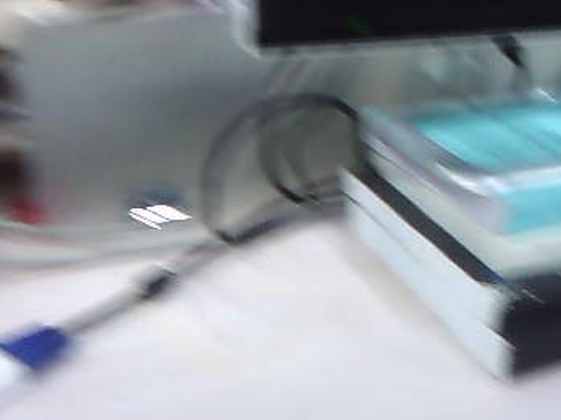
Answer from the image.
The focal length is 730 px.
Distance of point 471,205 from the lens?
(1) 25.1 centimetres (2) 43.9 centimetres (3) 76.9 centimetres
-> 2
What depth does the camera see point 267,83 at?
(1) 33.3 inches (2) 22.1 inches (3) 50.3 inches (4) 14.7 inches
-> 2
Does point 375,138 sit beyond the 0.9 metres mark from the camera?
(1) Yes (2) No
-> 2
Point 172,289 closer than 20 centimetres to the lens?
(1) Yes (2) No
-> 2
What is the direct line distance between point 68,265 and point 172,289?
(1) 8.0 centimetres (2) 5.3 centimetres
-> 1
